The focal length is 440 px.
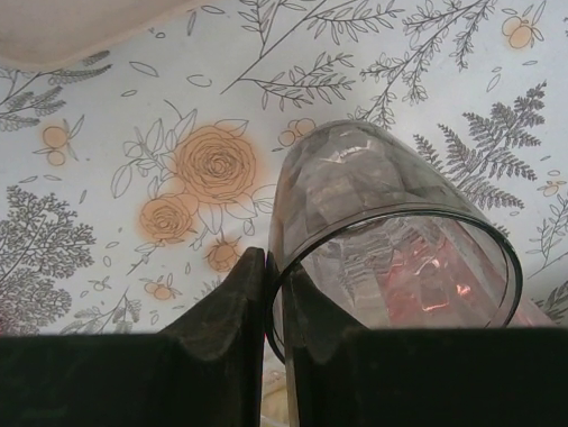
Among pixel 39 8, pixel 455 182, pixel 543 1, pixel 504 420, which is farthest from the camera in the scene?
pixel 455 182

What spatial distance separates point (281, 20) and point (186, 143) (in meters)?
0.071

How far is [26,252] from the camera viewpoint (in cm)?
23.6

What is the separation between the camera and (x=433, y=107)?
0.703 ft

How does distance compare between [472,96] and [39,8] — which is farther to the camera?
[472,96]

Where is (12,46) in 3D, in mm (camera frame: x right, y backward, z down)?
(-113, -176, -69)

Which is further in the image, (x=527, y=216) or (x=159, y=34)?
(x=527, y=216)

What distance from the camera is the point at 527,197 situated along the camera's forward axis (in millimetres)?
248

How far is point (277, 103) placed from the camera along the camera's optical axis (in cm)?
20.6

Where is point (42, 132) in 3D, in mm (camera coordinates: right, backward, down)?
(-114, -201, -38)

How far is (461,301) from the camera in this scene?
6.35 inches

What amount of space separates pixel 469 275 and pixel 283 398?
18.9 cm

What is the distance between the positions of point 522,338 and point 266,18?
0.585 feet

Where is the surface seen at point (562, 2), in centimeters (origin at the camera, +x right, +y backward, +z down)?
(12.3, -19.4, -9.3)

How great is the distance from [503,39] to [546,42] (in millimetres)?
21

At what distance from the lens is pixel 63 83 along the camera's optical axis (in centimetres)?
19.1

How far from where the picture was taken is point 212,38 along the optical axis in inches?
7.37

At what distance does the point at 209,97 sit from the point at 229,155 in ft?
0.101

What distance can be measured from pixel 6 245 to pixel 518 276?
24.4 centimetres

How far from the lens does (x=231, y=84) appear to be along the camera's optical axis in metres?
0.199

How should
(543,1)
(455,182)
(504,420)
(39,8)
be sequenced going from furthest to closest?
1. (455,182)
2. (543,1)
3. (39,8)
4. (504,420)

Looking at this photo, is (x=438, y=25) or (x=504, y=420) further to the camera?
(x=438, y=25)

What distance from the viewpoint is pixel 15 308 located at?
256 mm
